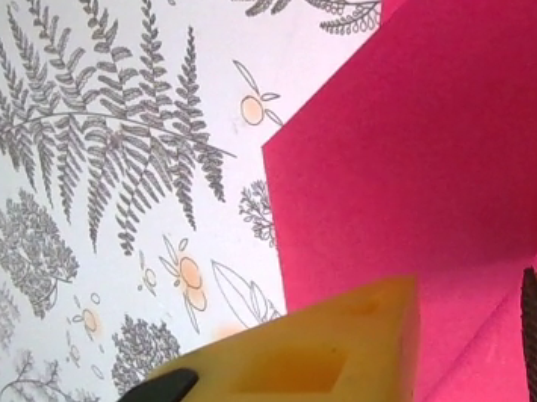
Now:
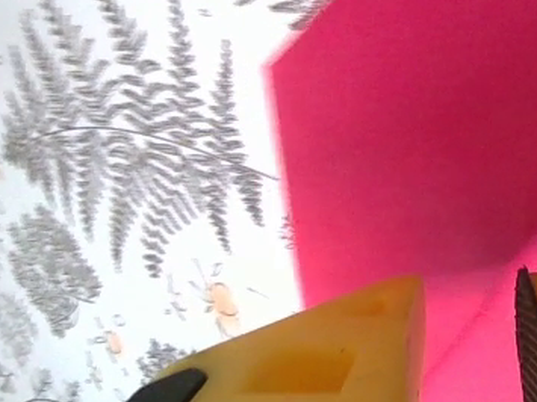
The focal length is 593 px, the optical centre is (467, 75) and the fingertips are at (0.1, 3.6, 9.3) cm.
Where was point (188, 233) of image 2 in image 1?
[157, 211]
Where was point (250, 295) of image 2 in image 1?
[214, 267]
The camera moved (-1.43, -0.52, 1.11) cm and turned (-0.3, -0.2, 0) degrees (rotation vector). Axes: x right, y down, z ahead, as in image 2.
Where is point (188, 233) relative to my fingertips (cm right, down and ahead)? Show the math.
Match in image 1: (157, 211)
Lens distortion: small
Without the rotation = (157, 211) rotated by (0.3, 0.2, 0) degrees = (160, 207)
Disparity in x = 160 − 188 = -28 px
Pixels from centre = 160 − 467 = -307 px
Depth = (focal length × move right − pixels from centre × move ahead) ÷ disparity = (593 × (-1.43) − (-307) × 1.11) ÷ (-28) = (-847.99 − (-340.77)) ÷ (-28) = -507.22 ÷ (-28) = 18.1 cm
Right of the camera = (x − centre x) × depth ÷ focal length = (188 − 467) × 18.1 ÷ 593 = -8.5 cm
Down from the camera = (y − centre y) × depth ÷ focal length = (233 − 75) × 18.1 ÷ 593 = 4.8 cm
Offset = (right, down, depth) − fingertips = (-8.5, 4.8, 18.1) − (0.1, 3.6, 9.3) = (-8.6, 1.2, 8.8) cm
Between the fingers? no
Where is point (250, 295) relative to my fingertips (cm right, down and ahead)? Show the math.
Match in image 1: (214, 267)
Lens distortion: small
Without the rotation = (214, 267) rotated by (0.3, 0.2, 0) degrees = (217, 263)
Disparity in x = 217 − 250 = -33 px
Pixels from centre = 217 − 467 = -250 px
Depth = (focal length × move right − pixels from centre × move ahead) ÷ disparity = (593 × (-1.43) − (-250) × 1.11) ÷ (-33) = (-847.99 − (-277.5)) ÷ (-33) = -570.49 ÷ (-33) = 17.3 cm
Right of the camera = (x − centre x) × depth ÷ focal length = (250 − 467) × 17.3 ÷ 593 = -6.3 cm
Down from the camera = (y − centre y) × depth ÷ focal length = (295 − 75) × 17.3 ÷ 593 = 6.4 cm
Offset = (right, down, depth) − fingertips = (-6.3, 6.4, 17.3) − (0.1, 3.6, 9.3) = (-6.4, 2.8, 8.0) cm
Between the fingers? no
